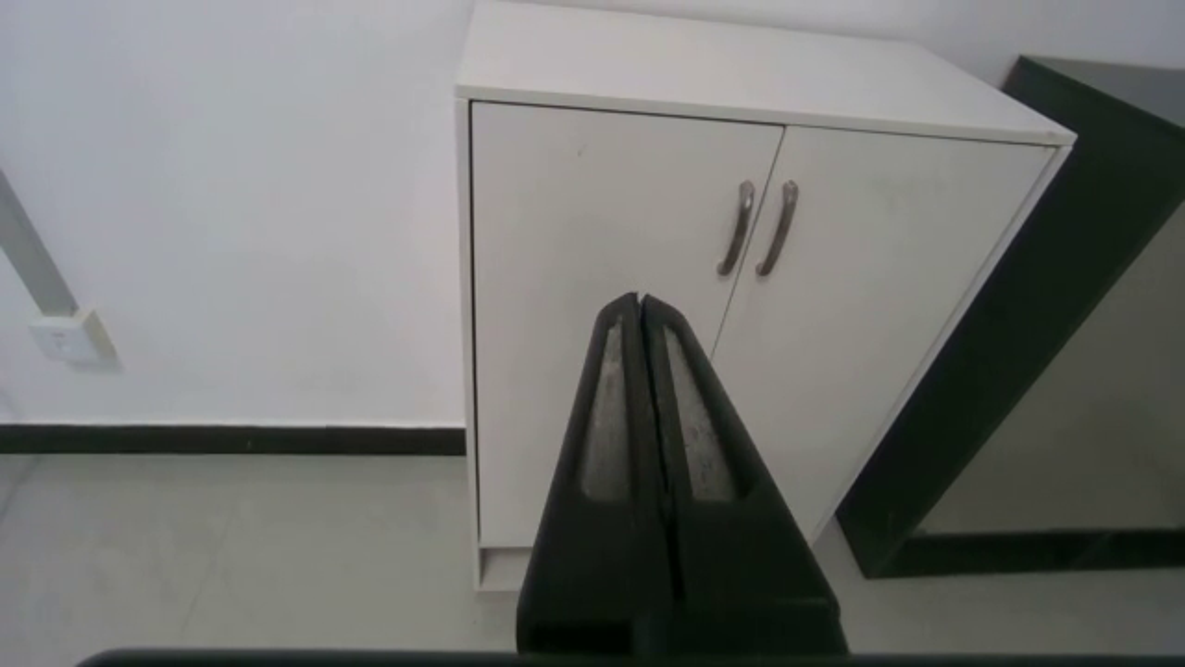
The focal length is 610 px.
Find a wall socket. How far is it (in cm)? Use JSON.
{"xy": [71, 339], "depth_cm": 88.8}
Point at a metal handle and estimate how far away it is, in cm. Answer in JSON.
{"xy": [787, 186], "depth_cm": 51.9}
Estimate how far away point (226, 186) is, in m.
0.78
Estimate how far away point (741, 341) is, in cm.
63.9
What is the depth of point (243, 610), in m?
0.92
